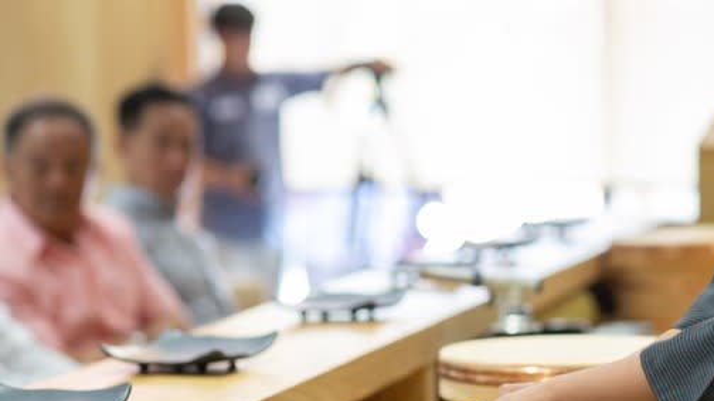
The Euclidean distance from the point at (682, 397) to the black ceramic plate at (189, 350) measures 1.10 metres.
Looking through the camera, the black ceramic plate at (189, 350) is about 3.18 metres away.
The depth of the point at (682, 397) is 2.27 metres.
